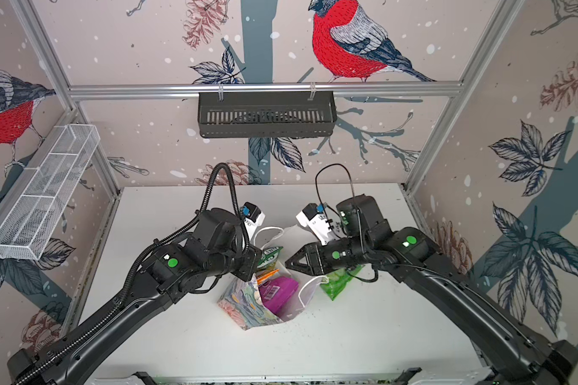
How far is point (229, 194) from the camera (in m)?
0.593
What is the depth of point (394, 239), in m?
0.508
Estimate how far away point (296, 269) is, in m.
0.660
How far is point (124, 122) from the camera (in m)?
1.048
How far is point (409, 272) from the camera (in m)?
0.478
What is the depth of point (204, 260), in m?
0.510
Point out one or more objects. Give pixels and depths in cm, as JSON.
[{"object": "black wire basket", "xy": [239, 117], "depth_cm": 106.7}]
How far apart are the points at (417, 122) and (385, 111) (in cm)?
12.8
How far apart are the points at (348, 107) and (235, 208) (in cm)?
65.4
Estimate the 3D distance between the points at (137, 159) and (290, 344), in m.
0.840
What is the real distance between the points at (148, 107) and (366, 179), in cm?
86.3
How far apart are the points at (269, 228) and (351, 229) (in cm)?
16.2
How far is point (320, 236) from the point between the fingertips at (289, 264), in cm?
10.9
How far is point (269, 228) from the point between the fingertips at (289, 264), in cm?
11.3
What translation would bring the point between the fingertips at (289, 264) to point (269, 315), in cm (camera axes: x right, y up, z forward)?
-4.8, -10.3, -4.0
